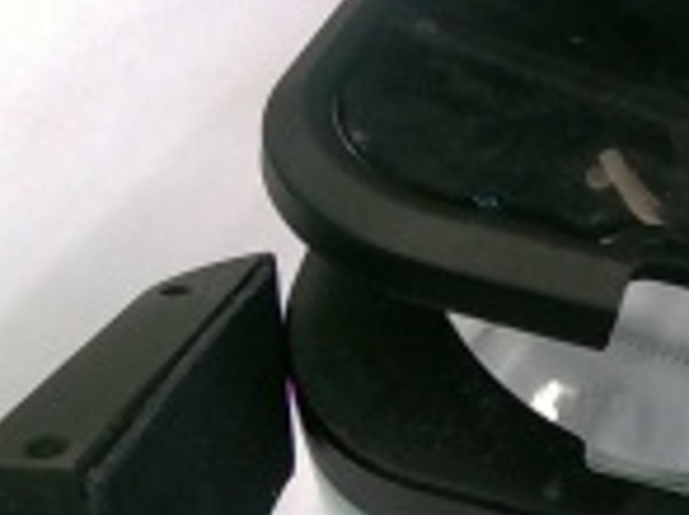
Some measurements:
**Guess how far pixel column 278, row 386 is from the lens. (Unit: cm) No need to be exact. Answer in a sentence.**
The camera sees pixel column 278, row 386 at a depth of 10cm.

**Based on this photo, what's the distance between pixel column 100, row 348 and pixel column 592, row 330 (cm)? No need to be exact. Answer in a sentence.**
In the real scene, pixel column 100, row 348 and pixel column 592, row 330 are separated by 4cm, point to point.

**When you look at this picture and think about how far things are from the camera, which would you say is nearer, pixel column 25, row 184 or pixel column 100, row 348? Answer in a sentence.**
In the comparison between pixel column 25, row 184 and pixel column 100, row 348, the closer to the camera is pixel column 100, row 348.

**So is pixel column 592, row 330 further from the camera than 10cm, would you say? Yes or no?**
No.

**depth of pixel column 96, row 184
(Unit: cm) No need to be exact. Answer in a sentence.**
Looking through the camera, pixel column 96, row 184 is about 21cm away.

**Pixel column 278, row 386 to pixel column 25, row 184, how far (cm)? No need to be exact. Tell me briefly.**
Straight-line distance, pixel column 278, row 386 to pixel column 25, row 184: 13cm.

